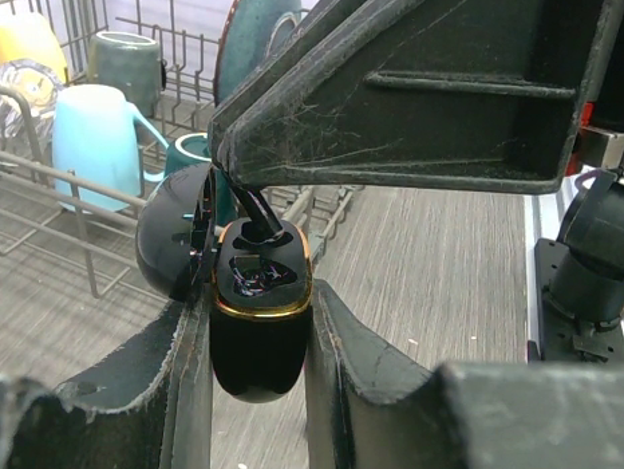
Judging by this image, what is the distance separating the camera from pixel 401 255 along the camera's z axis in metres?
0.561

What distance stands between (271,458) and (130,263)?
0.731 ft

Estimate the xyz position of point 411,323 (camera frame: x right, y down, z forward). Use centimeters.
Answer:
(8.9, 8.0, 48.6)

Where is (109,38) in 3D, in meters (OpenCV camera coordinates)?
(-0.239, -0.231, 0.597)

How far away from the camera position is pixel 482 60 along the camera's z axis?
0.401ft

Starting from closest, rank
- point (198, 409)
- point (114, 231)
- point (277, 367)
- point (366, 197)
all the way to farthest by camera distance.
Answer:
point (198, 409)
point (277, 367)
point (114, 231)
point (366, 197)

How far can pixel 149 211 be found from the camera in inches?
4.13

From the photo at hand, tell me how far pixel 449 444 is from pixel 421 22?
9.8cm

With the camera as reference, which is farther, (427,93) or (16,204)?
(16,204)

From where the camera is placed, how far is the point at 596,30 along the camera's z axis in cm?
11.4

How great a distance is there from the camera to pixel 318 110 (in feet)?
0.376

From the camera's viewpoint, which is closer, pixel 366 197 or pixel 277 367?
pixel 277 367

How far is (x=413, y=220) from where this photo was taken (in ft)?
2.019

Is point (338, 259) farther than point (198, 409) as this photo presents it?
Yes

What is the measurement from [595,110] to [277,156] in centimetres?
8.3

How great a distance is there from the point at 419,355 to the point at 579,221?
0.169m

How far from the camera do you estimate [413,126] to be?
0.404 feet

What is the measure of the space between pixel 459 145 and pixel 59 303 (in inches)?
16.47

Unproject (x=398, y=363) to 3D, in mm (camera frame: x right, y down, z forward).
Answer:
(14, 21, 86)

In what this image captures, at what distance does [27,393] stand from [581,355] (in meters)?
0.509

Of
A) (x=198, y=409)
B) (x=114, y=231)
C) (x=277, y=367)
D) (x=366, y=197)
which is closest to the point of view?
(x=198, y=409)

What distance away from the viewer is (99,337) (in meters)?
0.426

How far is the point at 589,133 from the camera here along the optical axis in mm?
134
